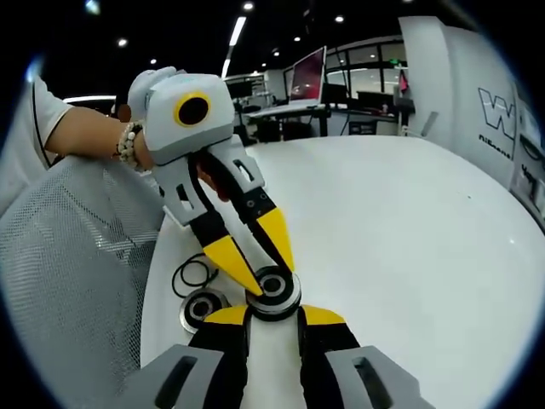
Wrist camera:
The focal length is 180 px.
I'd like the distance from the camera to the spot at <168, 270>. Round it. From the viewpoint of this photo, the spot at <168, 270> is 0.17 m away.
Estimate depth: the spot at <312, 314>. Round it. From the lens, the spot at <312, 314> is about 0.09 m away.
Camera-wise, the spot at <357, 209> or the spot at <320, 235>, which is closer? Checking the spot at <357, 209> against the spot at <320, 235>, the one with less depth is the spot at <320, 235>.
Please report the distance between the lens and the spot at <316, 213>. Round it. The spot at <316, 213> appears at a camera distance of 0.22 m.
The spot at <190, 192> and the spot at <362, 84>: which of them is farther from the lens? Checking the spot at <190, 192> against the spot at <362, 84>, the farther from the camera turns out to be the spot at <362, 84>.
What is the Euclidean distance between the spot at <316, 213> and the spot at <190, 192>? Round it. The distance of the spot at <316, 213> from the spot at <190, 192> is about 0.15 m.
